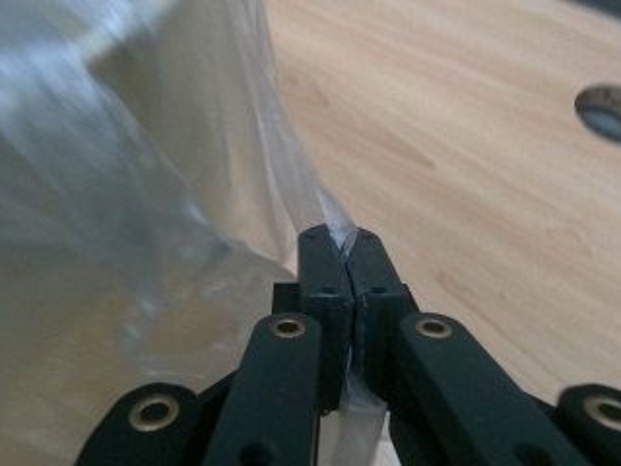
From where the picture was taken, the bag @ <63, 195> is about two hundred two millimetres away.
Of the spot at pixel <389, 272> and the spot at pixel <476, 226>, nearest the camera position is the spot at pixel <389, 272>.
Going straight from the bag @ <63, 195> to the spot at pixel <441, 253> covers one hundred eighty-five millimetres.
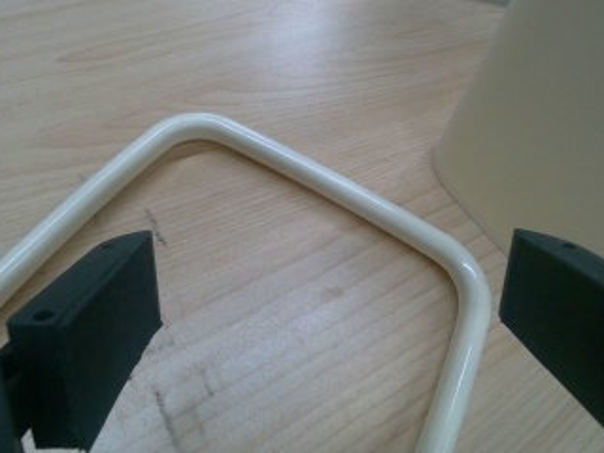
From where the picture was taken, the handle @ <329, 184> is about one hundred seventy-eight millimetres away.
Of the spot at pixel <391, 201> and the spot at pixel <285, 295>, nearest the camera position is the spot at pixel <285, 295>.
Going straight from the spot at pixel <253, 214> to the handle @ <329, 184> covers thirty-five millimetres.
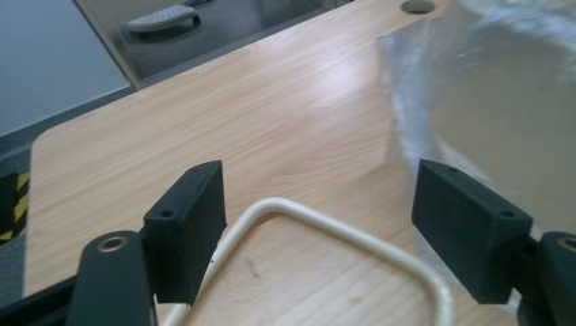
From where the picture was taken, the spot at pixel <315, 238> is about two hundred thirty-two millimetres away.
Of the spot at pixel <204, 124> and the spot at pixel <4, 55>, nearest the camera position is the spot at pixel <204, 124>.
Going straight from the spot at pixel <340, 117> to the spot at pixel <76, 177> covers two hundred eighty-five millimetres.
